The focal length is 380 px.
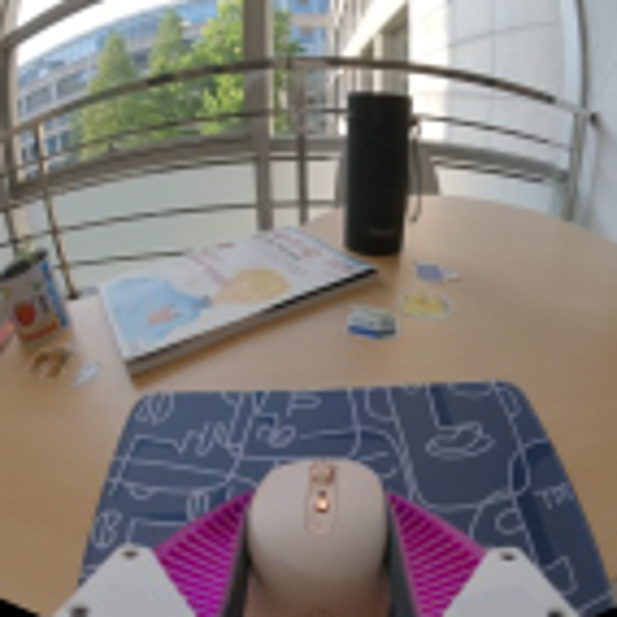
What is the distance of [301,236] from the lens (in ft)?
1.735

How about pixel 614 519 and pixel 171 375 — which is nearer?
pixel 614 519

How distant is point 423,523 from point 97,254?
2.071 metres

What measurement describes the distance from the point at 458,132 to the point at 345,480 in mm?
1833

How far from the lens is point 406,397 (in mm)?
268

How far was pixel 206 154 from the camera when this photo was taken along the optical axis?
1591 millimetres

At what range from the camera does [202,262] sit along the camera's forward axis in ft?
1.504

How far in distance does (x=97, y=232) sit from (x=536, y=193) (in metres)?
2.291

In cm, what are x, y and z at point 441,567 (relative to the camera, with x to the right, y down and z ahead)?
(3.7, 7.0, 8.2)

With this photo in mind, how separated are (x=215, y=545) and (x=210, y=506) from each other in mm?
108

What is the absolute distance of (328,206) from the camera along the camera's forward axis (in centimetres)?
164.9

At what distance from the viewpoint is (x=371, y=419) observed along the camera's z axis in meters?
0.250

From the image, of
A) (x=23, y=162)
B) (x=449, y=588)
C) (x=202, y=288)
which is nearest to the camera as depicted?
(x=449, y=588)

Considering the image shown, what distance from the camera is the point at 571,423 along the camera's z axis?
0.770 feet

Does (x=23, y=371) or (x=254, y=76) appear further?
(x=254, y=76)

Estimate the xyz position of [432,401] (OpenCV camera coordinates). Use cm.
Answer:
(9.1, 6.7, 26.2)

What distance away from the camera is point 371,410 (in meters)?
0.258

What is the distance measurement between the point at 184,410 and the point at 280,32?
165.8 cm

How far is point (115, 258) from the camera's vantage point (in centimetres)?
180.1

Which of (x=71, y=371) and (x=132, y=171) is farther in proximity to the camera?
(x=132, y=171)

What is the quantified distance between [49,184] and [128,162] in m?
0.488

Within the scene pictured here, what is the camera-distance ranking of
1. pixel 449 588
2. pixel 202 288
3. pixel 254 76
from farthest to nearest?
pixel 254 76, pixel 202 288, pixel 449 588

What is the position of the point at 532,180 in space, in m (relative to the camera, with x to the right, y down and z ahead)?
(1.124, -0.692, 1.618)
